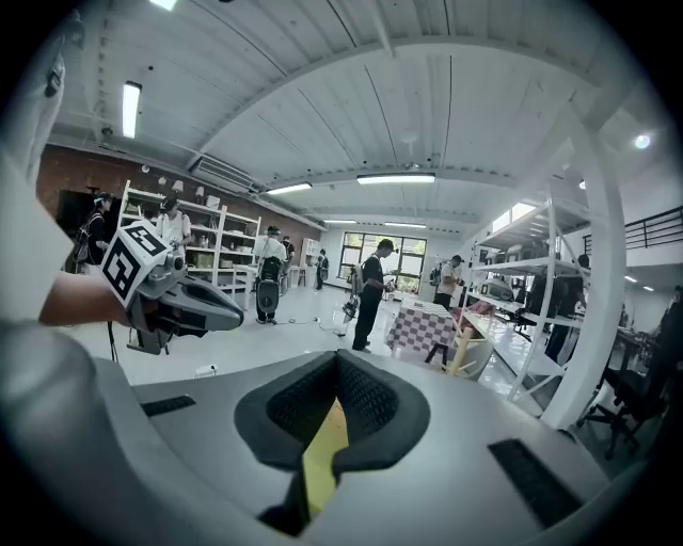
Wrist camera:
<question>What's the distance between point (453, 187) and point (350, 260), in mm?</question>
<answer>Roughly 3675 mm in a straight line.</answer>
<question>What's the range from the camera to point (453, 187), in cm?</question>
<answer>It's 249.1 cm away.</answer>
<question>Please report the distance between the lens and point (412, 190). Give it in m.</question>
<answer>3.086 m or so.</answer>
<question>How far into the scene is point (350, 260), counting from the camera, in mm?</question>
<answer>I'd say 5446 mm.</answer>
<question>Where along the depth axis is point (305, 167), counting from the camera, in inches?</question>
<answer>113.9 in.</answer>
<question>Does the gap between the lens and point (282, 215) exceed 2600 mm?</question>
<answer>yes</answer>
